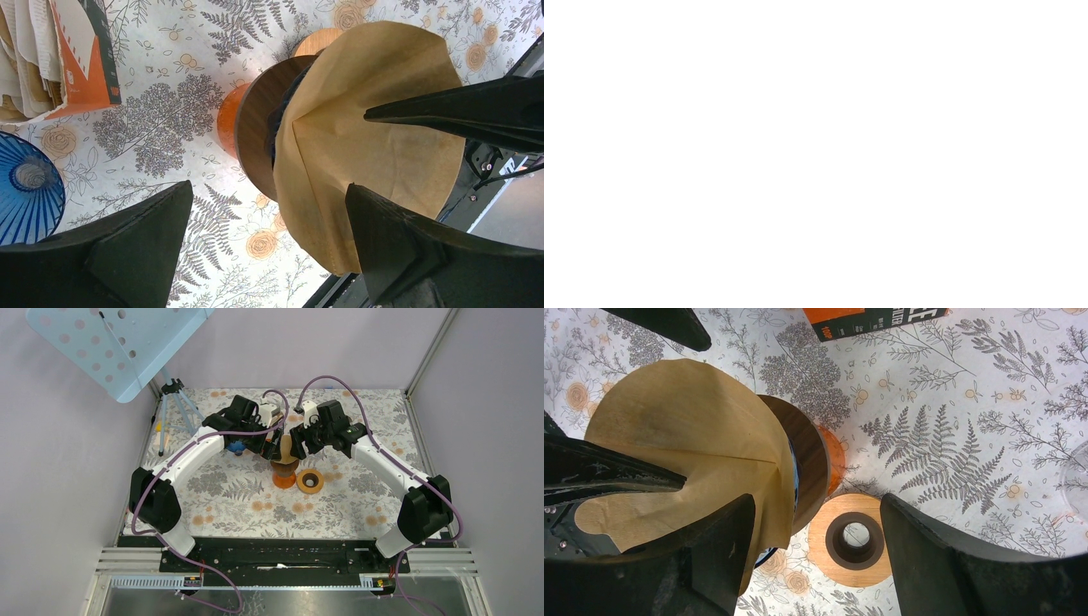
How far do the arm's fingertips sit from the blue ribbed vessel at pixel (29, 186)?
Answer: I'd put it at 9.7 inches.
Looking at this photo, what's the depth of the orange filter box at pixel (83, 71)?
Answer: 6.9 inches, roughly.
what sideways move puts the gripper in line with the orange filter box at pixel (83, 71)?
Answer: I'd say 4.7 inches to the left.
